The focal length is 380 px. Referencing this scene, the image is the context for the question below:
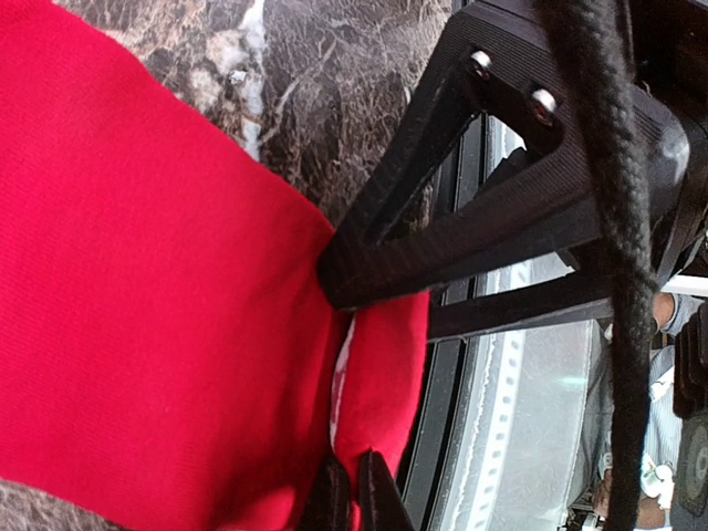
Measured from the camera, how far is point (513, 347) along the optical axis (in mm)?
206

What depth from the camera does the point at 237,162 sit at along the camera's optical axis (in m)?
0.08

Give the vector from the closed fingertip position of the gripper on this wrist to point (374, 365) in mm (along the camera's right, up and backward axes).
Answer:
(5, 27, -2)

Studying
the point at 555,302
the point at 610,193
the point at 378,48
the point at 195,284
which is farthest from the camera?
the point at 378,48

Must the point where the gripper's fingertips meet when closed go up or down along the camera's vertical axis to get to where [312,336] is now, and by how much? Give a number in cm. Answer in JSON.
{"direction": "up", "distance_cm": 3.5}

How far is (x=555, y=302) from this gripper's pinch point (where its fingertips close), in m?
0.07

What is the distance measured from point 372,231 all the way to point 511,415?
0.18 m

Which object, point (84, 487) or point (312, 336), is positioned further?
point (312, 336)

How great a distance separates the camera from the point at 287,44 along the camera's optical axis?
0.10 meters

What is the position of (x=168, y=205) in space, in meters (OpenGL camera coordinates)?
(-0.034, 0.012, -0.067)

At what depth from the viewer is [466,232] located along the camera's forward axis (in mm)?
71

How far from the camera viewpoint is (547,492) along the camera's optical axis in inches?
12.10

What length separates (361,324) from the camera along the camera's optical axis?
0.10 metres

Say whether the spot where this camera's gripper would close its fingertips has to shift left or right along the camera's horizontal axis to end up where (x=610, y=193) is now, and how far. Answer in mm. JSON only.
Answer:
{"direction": "right", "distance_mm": 39}

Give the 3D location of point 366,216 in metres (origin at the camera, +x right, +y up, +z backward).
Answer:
(0.005, 0.012, -0.087)

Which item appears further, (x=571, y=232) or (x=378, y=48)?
(x=378, y=48)

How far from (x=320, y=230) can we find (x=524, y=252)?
1.96 inches

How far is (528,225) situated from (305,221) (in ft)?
0.17

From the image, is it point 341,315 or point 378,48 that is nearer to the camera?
point 341,315

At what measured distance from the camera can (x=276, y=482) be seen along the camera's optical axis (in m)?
0.08

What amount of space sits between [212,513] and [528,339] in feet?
0.72

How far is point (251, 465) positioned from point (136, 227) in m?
0.06

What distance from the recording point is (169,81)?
72 millimetres

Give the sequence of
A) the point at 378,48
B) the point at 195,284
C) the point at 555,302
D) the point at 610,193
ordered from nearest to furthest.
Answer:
the point at 610,193 → the point at 195,284 → the point at 555,302 → the point at 378,48

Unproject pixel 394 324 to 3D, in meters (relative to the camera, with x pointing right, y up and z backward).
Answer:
(0.013, -0.015, -0.096)

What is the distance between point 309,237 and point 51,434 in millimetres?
71

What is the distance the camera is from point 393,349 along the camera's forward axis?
9.5cm
